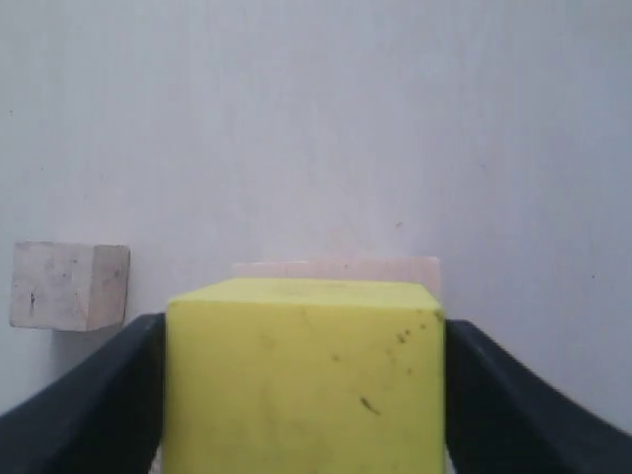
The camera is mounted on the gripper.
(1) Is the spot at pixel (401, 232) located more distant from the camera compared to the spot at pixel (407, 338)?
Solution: Yes
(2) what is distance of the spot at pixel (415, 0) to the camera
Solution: Roughly 28.2 centimetres
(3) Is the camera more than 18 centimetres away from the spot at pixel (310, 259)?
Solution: Yes
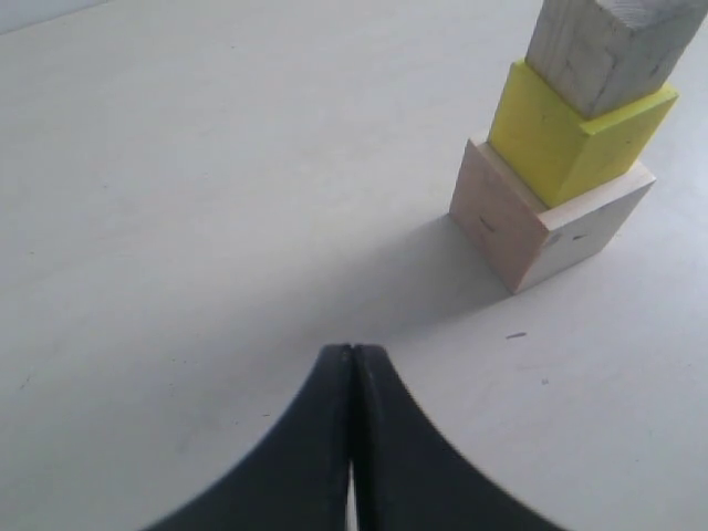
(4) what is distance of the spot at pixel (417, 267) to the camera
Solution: Roughly 38.2 centimetres
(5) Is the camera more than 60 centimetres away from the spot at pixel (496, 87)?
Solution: No
